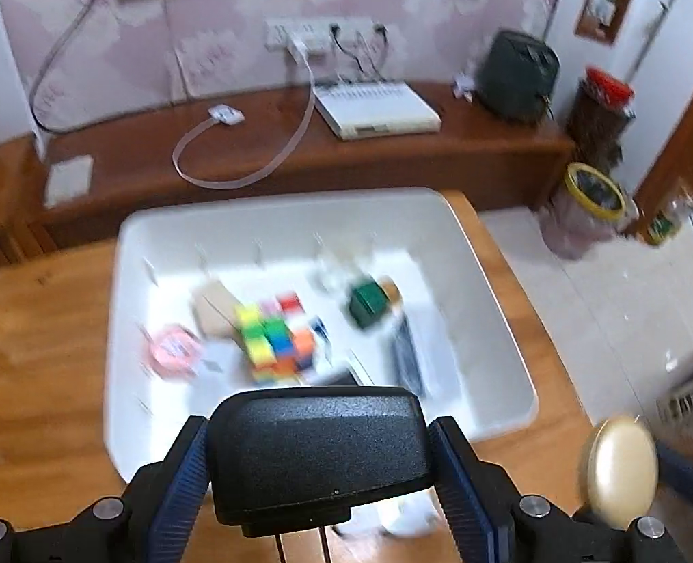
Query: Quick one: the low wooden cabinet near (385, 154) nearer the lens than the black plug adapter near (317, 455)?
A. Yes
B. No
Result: B
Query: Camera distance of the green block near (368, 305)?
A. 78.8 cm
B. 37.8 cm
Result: B
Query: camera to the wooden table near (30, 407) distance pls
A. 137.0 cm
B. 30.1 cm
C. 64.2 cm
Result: B
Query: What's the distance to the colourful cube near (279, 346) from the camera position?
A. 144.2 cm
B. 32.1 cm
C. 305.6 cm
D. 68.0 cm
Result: B
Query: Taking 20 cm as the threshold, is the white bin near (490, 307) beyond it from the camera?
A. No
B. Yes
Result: B
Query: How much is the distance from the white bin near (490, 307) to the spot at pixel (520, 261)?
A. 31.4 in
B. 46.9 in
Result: B
